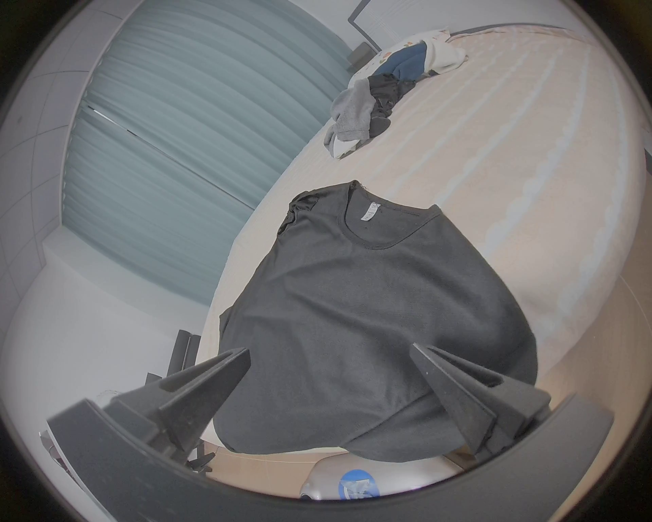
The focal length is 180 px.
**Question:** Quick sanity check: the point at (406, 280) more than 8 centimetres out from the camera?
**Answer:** yes

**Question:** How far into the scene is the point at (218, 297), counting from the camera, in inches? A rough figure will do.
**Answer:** 34 inches

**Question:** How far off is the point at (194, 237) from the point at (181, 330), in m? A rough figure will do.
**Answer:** 1.19 metres

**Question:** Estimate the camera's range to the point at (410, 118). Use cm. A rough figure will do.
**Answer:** 28 centimetres

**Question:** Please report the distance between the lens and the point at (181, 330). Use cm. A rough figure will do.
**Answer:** 174 centimetres

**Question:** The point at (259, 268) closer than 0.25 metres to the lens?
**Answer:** no

